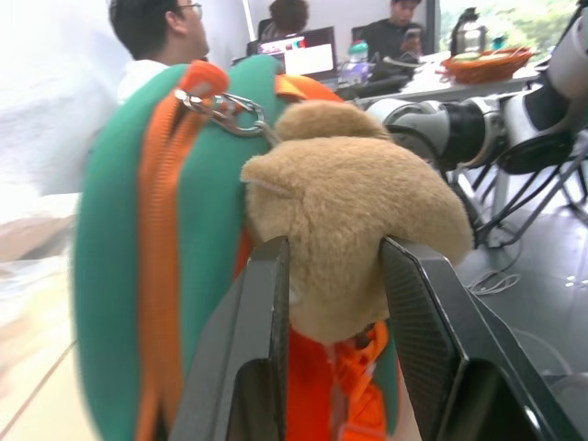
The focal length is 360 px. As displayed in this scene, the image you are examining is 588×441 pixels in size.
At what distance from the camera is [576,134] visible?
0.318 metres

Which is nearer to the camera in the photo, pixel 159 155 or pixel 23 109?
pixel 159 155

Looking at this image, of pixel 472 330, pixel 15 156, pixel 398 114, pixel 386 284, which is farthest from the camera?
pixel 15 156

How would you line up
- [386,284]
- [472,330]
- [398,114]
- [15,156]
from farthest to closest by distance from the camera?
1. [15,156]
2. [398,114]
3. [386,284]
4. [472,330]

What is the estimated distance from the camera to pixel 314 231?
0.096 meters

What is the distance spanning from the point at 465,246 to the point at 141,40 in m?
0.979

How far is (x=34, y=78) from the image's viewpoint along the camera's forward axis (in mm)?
850

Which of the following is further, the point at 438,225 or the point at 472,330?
the point at 438,225

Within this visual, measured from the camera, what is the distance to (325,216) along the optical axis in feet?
0.313

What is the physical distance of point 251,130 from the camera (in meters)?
0.121

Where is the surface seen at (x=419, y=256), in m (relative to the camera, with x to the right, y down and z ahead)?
(0.027, 0.008, 0.078)

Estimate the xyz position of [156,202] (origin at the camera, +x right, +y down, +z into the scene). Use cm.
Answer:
(-4.1, -0.6, 10.9)

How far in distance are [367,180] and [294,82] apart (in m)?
0.086

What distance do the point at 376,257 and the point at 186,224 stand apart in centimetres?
5.6

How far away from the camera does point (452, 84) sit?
1.069m

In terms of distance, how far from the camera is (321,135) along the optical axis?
128 millimetres

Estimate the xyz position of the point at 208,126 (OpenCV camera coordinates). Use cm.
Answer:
(-2.9, -3.2, 12.0)

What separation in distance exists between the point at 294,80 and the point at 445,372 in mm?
142

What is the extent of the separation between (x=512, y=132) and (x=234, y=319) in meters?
0.347

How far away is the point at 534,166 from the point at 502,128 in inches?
1.99

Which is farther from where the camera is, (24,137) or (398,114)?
(24,137)

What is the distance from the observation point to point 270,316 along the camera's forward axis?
0.065 metres

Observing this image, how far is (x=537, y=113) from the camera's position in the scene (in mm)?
313
